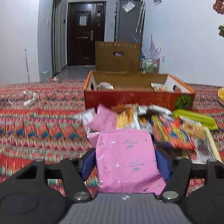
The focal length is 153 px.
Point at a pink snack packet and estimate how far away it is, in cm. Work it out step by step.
Pixel: (126, 157)
Endpoints: (96, 163), (156, 160)
Span in the image = √((156 − 96)² + (163 − 160)²) = 60 px
True span ≈ 5.1 cm
Depth = focal length × true span / span in the image = 153 × 5.1 / 60 = 13.0 cm
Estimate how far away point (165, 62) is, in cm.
187.8
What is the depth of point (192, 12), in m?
1.142
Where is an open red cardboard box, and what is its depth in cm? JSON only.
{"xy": [138, 98], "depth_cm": 41.2}
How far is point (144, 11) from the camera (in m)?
2.550
